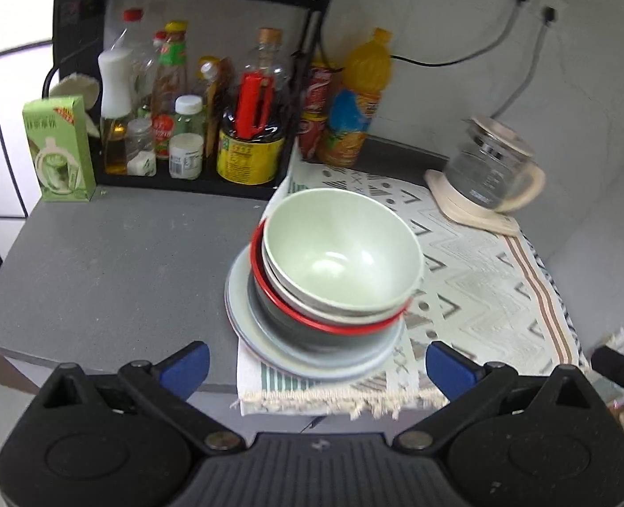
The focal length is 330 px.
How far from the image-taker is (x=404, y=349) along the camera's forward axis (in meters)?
0.38

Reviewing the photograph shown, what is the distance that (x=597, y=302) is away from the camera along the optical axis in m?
0.82

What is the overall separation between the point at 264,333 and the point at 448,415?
0.25m

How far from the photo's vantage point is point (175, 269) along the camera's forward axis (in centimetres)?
37.9

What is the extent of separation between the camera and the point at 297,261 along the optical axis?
1.110 ft

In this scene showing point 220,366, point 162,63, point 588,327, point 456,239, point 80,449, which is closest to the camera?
point 80,449

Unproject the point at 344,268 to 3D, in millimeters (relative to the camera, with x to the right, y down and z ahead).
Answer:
(35, 16, 356)

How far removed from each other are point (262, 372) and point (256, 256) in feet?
0.40

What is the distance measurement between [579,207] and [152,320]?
4.121 ft

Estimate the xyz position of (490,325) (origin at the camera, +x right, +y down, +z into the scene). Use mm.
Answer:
(270, 107, 440)

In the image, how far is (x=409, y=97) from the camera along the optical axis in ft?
1.94

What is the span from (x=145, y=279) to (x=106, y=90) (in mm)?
269

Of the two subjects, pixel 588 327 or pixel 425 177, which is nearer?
pixel 425 177

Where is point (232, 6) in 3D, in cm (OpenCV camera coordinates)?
(-13.3, -40.9, 42.1)

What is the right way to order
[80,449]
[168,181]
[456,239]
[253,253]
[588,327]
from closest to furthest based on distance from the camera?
[80,449], [253,253], [168,181], [456,239], [588,327]

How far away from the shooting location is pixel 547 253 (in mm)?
1049

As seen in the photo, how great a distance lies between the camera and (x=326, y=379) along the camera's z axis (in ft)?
0.98

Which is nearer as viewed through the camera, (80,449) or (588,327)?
(80,449)

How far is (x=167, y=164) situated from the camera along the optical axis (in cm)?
48.2

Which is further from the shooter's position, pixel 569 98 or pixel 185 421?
pixel 569 98

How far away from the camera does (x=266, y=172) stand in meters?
0.47

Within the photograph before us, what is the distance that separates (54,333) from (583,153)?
4.018 feet

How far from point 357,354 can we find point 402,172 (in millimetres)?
455
